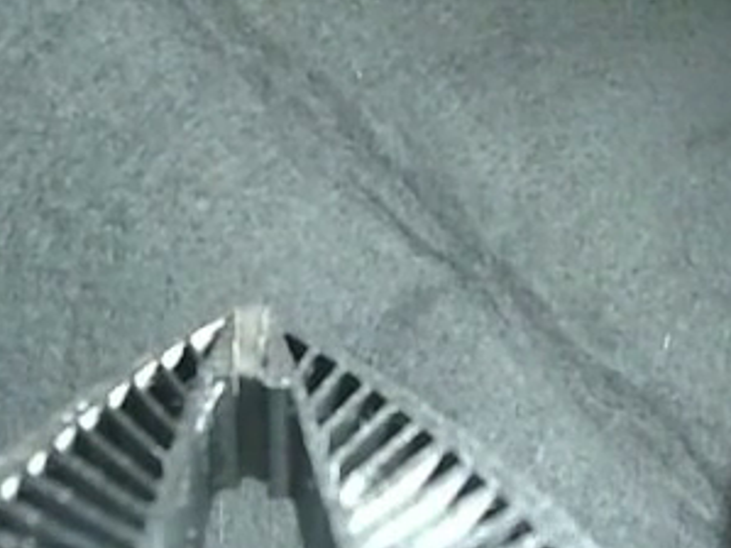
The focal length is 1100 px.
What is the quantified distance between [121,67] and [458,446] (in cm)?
10.1

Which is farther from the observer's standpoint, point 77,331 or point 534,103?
point 534,103

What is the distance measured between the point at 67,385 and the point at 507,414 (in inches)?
2.64

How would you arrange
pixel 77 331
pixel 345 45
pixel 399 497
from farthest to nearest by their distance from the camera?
pixel 345 45 > pixel 77 331 > pixel 399 497

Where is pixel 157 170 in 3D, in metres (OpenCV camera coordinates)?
(-0.032, -0.016, 0.171)

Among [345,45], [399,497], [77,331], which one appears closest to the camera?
[399,497]

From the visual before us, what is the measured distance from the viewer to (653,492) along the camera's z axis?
17.8cm

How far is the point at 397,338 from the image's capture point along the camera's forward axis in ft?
0.570

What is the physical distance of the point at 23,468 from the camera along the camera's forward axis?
0.323ft

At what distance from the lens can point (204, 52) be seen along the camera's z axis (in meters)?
0.183

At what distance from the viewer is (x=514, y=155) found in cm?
19.7

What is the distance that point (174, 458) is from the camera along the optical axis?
10.5 centimetres

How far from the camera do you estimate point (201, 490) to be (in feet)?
0.356

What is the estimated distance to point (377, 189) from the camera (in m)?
0.184

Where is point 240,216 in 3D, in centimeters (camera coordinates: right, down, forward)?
(-2.0, -0.9, 17.3)

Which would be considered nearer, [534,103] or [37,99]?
[37,99]

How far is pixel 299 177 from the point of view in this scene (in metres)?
0.180

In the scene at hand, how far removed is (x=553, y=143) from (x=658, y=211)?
23 millimetres

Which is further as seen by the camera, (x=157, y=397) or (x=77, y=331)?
(x=77, y=331)

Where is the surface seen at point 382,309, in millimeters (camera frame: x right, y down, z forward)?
(3, 6, 175)

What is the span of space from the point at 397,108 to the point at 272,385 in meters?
0.089

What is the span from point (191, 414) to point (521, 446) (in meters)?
0.076

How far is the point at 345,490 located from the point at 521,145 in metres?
0.111
